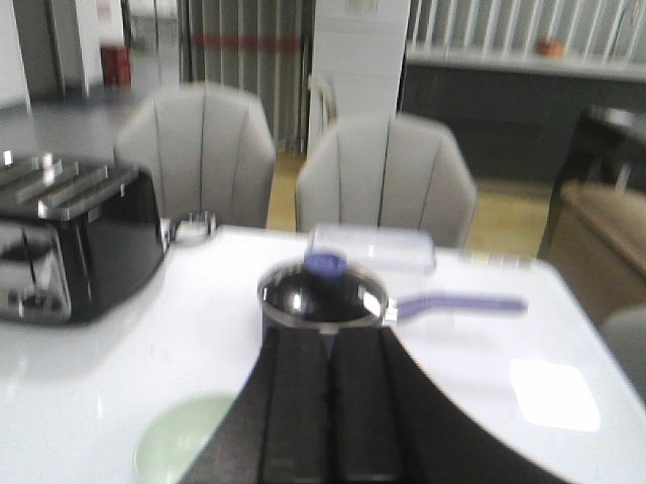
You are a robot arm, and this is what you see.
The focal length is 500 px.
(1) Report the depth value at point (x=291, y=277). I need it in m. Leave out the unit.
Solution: 0.681
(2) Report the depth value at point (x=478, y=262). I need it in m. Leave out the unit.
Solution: 0.957
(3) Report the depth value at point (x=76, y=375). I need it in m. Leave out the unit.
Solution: 0.619
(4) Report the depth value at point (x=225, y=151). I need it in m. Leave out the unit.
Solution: 1.655
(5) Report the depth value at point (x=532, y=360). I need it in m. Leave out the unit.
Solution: 0.701
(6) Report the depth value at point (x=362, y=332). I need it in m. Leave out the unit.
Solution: 0.110
